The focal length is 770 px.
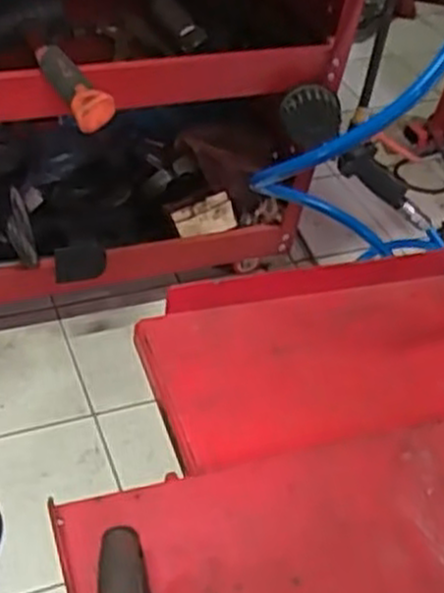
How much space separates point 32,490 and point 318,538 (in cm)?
44.5

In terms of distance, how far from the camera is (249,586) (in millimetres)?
550

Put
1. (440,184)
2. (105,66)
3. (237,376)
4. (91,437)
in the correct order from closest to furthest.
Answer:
(237,376)
(105,66)
(91,437)
(440,184)

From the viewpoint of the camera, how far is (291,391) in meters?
0.665

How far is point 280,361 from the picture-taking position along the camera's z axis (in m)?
0.693

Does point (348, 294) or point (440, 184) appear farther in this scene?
point (440, 184)

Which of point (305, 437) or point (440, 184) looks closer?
point (305, 437)

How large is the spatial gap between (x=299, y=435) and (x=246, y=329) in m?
0.124

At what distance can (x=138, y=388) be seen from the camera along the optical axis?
104.5cm

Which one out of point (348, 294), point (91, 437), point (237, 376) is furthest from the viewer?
point (91, 437)

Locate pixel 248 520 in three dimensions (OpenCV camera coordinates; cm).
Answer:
(1.7, 15.7, 57.5)

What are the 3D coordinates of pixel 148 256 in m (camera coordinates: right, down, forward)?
(-0.105, -0.058, 1.094)

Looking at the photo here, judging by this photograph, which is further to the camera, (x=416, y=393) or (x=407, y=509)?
(x=416, y=393)

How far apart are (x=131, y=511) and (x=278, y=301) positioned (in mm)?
268

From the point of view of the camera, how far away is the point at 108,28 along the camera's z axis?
39.03 inches

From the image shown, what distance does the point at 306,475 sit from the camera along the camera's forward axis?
606 millimetres

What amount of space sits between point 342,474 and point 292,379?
0.096m

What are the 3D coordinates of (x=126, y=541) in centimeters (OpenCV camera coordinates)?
(-6.4, 15.8, 51.8)

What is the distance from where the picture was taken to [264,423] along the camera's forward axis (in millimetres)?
635

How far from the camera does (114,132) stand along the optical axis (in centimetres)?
118.6

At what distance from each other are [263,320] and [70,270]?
386 mm

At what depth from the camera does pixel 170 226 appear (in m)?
1.098

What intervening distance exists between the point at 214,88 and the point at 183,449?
0.492 meters
